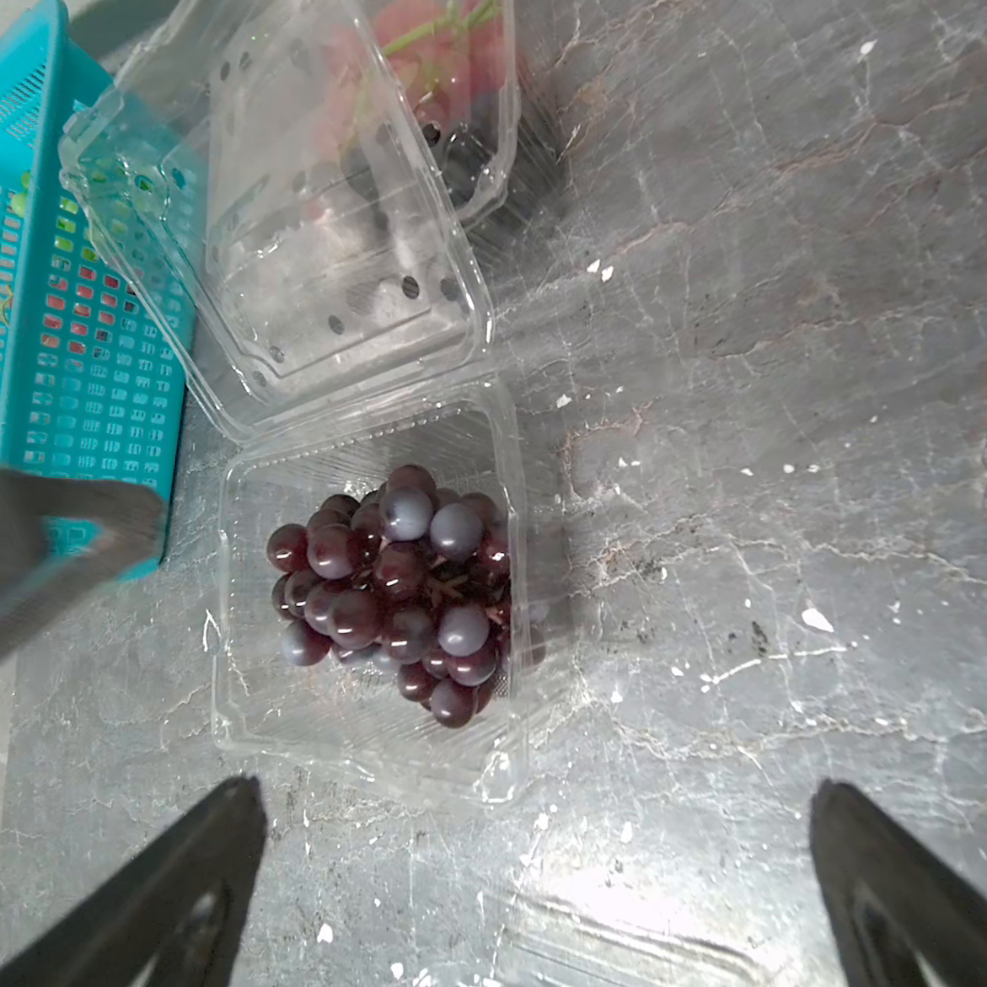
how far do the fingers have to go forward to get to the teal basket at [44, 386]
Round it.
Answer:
about 0.24 meters
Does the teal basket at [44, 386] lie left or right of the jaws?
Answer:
left
